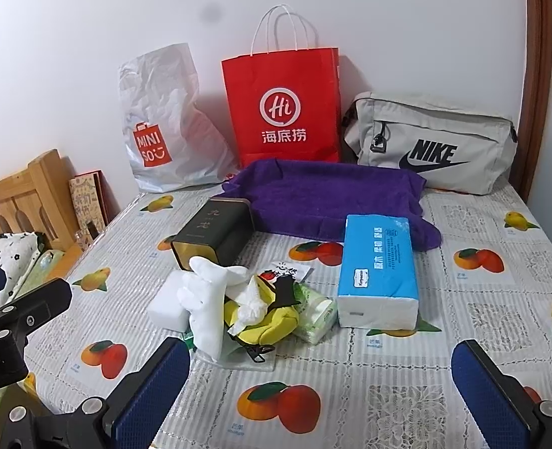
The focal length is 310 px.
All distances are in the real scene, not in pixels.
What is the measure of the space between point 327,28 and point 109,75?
2.025 ft

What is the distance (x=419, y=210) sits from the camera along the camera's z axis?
19.19 inches

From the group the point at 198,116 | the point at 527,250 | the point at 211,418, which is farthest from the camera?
the point at 198,116

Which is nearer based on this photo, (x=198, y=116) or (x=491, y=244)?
(x=491, y=244)

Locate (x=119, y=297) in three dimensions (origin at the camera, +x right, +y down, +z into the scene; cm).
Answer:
(-24.7, 10.6, 42.9)

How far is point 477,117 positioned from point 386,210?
0.287 meters

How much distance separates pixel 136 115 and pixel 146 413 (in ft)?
2.094

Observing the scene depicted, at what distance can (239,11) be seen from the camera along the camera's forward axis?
23.87 inches

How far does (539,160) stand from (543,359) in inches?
23.35

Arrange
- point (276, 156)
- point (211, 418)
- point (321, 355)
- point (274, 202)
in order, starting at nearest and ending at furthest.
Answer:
point (211, 418), point (321, 355), point (274, 202), point (276, 156)

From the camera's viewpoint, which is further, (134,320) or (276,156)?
(276,156)

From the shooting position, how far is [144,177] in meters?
0.697

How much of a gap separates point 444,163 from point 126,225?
664 mm

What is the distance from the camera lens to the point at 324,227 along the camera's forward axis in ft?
1.521

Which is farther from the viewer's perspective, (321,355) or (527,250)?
(527,250)

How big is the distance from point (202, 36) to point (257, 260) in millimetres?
580

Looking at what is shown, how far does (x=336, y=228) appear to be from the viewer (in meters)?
0.457

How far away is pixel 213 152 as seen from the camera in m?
0.667

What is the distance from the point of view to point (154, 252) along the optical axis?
0.516 meters

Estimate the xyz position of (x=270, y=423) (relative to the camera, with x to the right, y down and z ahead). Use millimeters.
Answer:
(-11, 187, 251)

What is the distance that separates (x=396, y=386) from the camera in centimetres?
26.0

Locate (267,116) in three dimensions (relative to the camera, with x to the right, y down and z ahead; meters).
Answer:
(-0.022, -0.227, 0.626)

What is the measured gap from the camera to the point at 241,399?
0.909 feet
